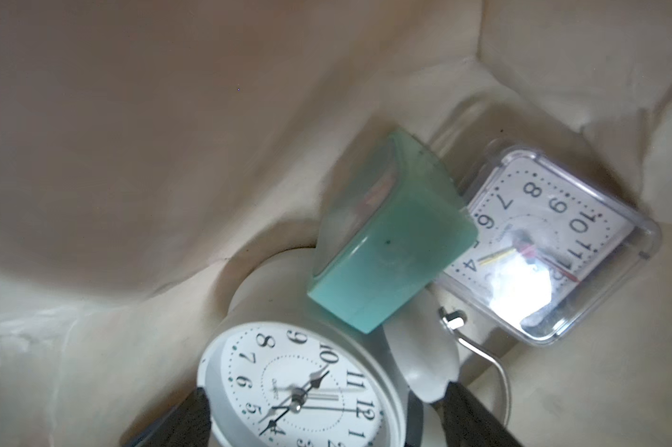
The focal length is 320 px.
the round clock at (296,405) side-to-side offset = 1.4 centimetres left
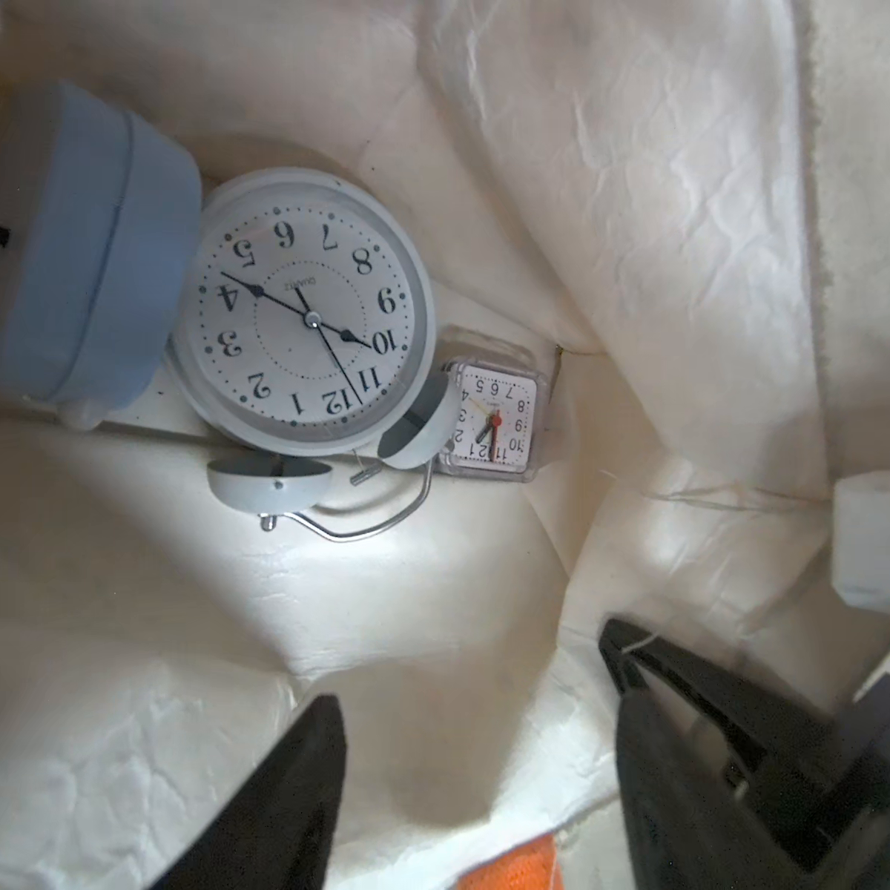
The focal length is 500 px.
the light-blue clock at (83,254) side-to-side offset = 11.3 centimetres left
